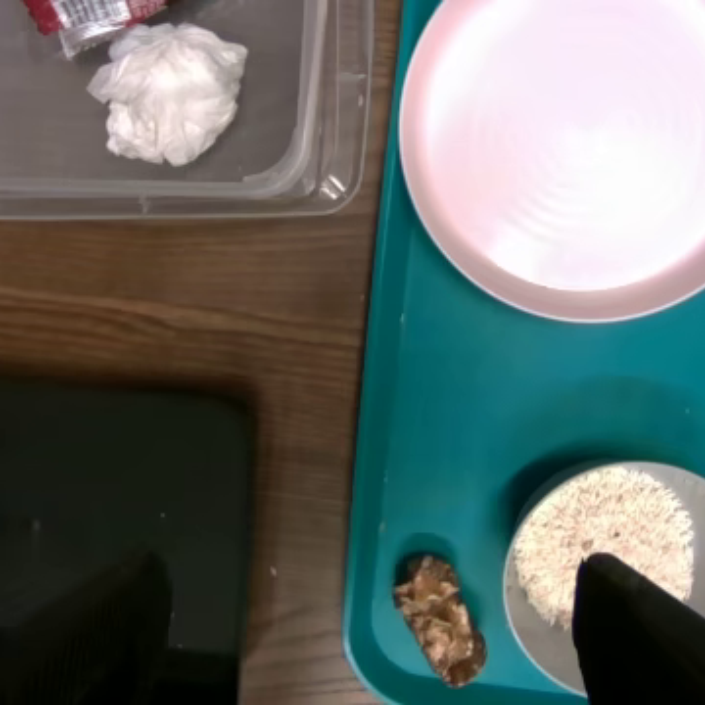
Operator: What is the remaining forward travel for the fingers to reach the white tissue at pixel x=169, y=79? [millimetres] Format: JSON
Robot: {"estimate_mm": 248}
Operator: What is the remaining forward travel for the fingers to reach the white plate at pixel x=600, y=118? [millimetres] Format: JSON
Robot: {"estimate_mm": 266}
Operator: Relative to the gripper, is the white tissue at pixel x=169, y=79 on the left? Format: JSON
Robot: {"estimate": true}
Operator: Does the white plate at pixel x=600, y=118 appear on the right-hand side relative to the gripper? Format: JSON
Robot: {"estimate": true}
